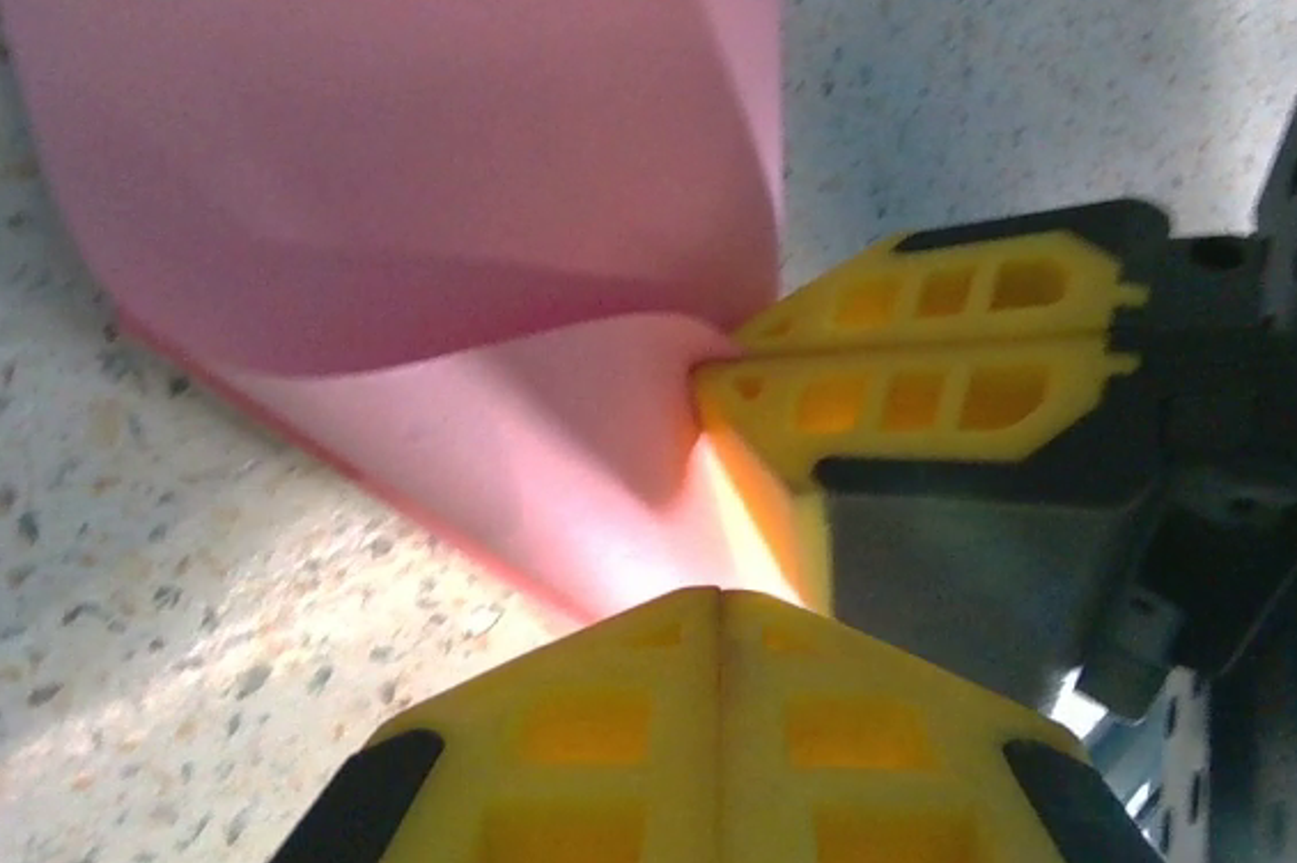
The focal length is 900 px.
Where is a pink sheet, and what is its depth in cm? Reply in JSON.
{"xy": [398, 51], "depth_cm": 10.7}
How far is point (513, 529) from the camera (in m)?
0.124
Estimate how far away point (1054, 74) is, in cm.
20.2
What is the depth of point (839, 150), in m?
0.160
